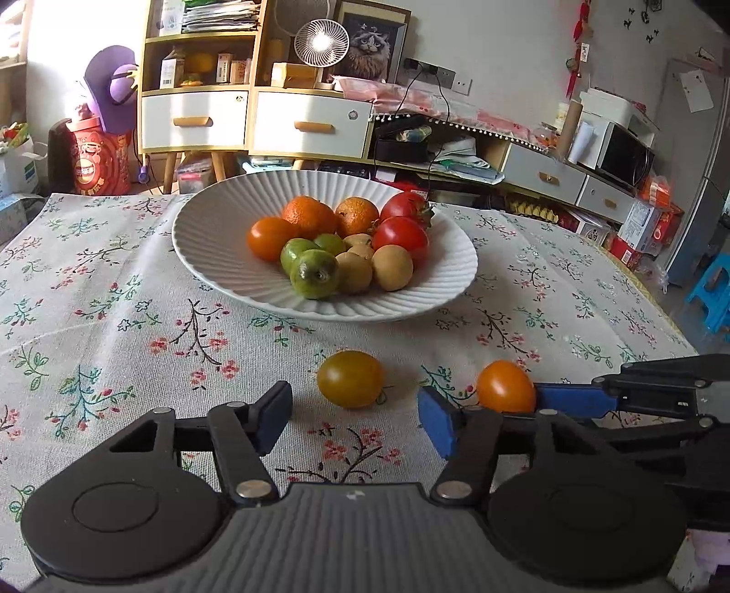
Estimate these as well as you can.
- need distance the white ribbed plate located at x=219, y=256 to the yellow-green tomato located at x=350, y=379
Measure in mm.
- Going straight from the white ribbed plate located at x=219, y=256 to the yellow-green tomato located at x=350, y=379 covers 110 mm.
